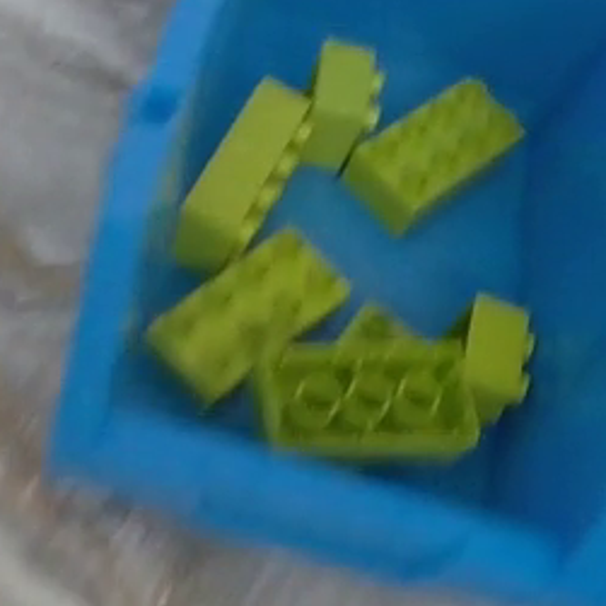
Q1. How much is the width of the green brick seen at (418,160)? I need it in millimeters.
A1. 32

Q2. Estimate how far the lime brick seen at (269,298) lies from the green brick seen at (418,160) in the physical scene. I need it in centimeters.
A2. 8.7

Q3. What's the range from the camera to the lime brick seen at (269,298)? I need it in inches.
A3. 12.1

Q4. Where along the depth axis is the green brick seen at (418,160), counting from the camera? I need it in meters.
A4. 0.343

